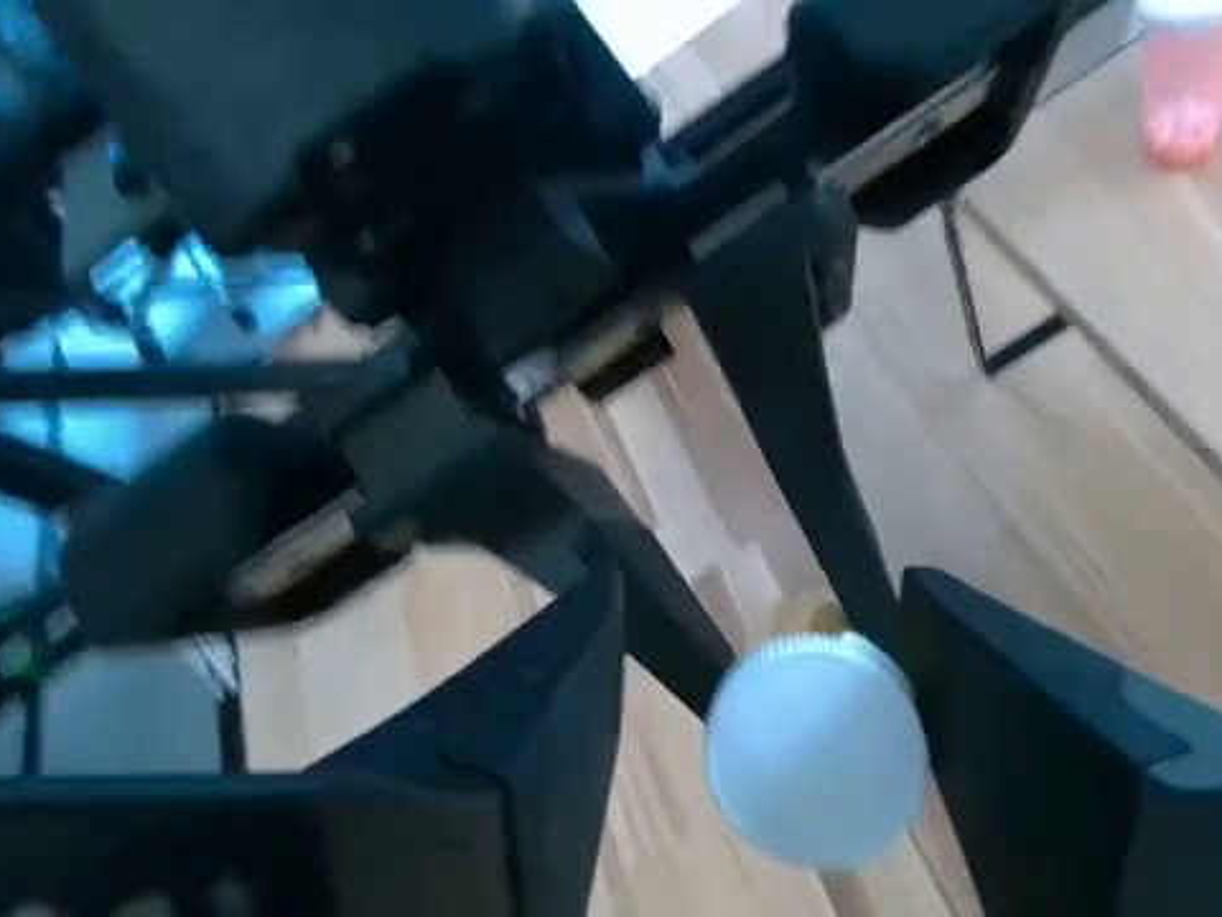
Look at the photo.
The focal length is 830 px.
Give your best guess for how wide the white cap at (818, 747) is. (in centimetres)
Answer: 2.5
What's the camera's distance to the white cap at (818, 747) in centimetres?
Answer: 9.5
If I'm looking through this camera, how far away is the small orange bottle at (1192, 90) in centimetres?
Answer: 24.4
